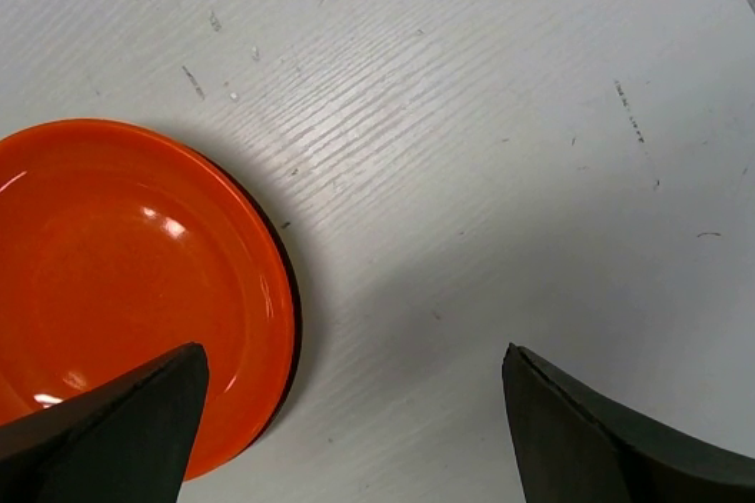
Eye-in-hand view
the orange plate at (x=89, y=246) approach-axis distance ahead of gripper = 0.079 m
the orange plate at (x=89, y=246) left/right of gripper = left
